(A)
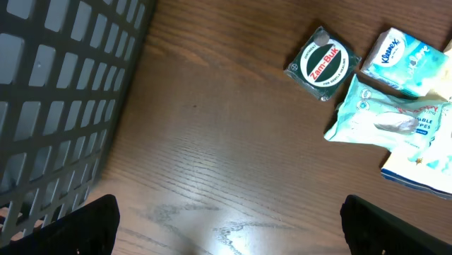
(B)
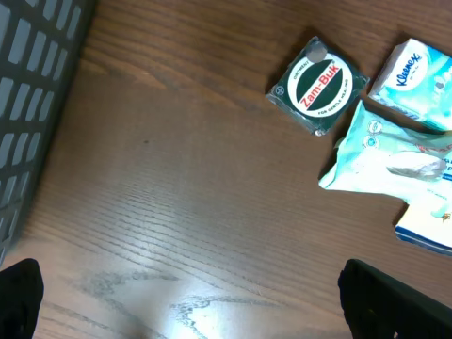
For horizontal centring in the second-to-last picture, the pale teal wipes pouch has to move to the left.
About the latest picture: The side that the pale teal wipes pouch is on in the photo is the right.
